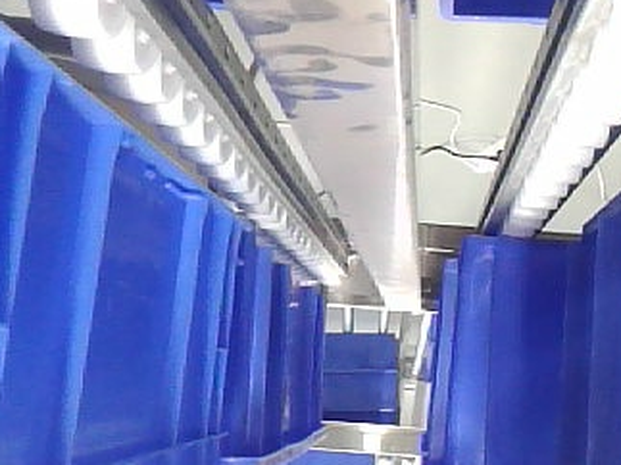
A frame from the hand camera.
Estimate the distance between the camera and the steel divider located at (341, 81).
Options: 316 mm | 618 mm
316 mm
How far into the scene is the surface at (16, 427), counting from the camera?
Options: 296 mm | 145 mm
296 mm
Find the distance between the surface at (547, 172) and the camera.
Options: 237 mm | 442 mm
442 mm
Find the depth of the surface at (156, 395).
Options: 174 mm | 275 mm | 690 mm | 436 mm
436 mm
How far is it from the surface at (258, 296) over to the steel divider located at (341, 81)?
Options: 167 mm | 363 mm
363 mm
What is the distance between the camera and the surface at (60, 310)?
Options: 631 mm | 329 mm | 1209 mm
329 mm
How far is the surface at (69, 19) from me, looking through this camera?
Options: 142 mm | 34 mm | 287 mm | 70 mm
287 mm
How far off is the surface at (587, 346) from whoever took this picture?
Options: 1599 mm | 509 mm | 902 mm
509 mm
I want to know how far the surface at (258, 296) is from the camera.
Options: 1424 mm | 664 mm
664 mm
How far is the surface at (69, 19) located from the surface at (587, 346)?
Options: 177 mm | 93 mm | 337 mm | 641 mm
337 mm
